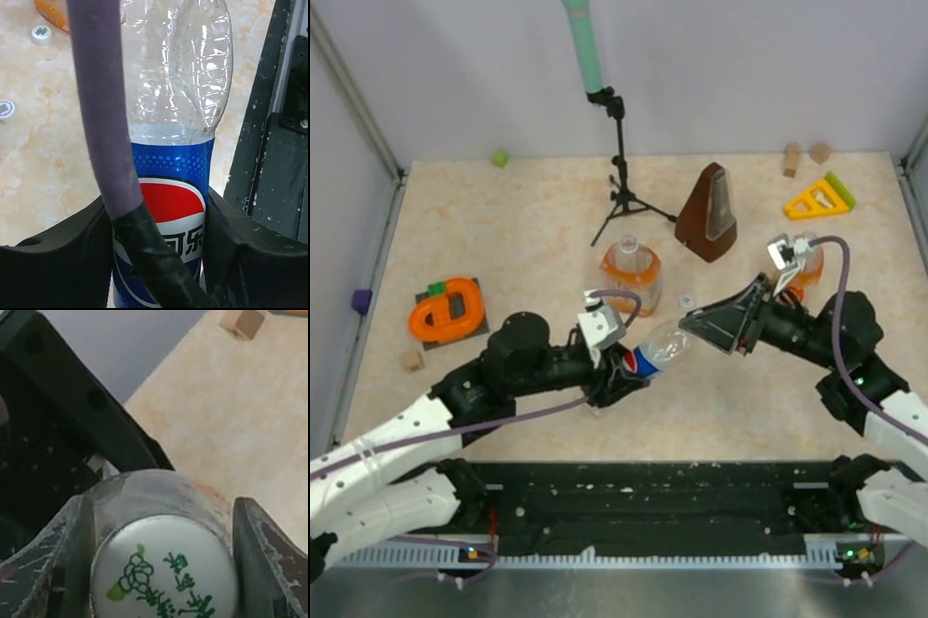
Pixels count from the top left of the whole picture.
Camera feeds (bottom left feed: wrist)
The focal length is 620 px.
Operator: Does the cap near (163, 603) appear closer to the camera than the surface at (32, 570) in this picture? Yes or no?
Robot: no
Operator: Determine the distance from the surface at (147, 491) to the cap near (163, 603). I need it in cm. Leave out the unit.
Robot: 3.2
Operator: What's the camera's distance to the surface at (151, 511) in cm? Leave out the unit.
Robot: 12.7
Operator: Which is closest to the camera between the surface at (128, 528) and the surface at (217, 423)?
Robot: surface at (128, 528)
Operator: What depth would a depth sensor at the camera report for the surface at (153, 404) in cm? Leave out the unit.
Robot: 74.5
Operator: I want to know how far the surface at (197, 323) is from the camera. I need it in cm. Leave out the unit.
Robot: 76.5
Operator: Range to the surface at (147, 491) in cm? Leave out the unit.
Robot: 14.6
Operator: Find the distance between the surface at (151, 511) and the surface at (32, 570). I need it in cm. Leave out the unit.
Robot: 3.4
